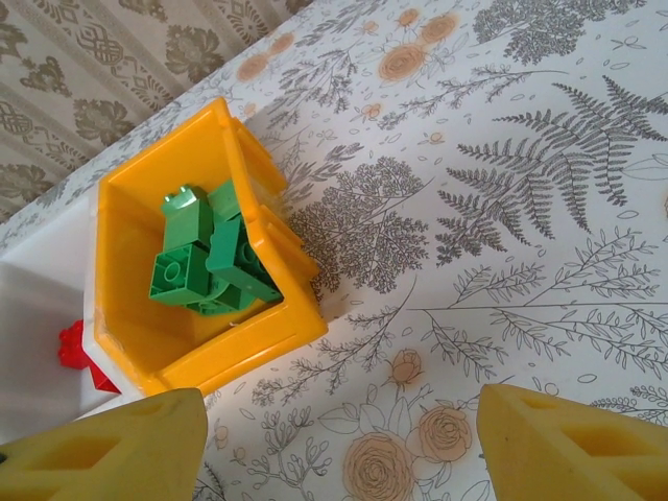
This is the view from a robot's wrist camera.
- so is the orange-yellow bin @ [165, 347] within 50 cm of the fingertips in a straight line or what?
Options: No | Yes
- Yes
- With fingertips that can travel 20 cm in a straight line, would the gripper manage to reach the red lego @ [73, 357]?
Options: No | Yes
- No
